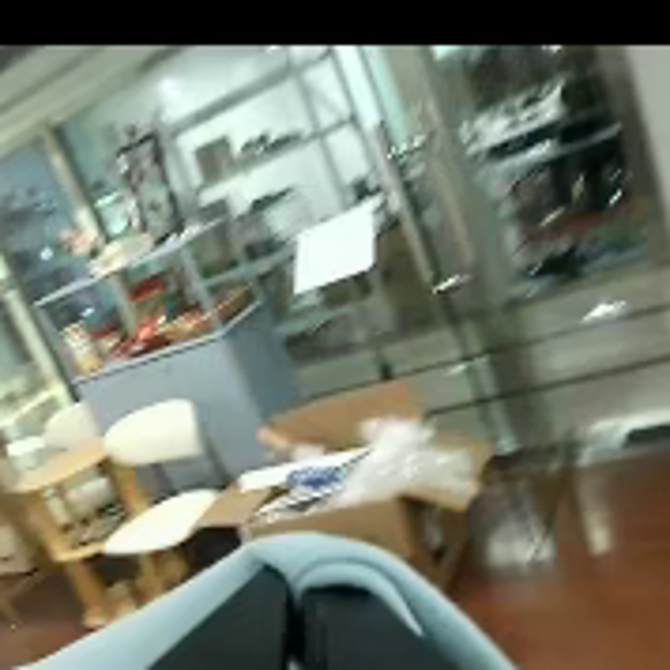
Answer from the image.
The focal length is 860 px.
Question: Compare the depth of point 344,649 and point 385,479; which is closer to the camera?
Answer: Point 344,649.

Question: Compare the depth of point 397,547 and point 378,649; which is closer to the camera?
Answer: Point 378,649.

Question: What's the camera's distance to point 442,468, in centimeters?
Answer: 188 cm.

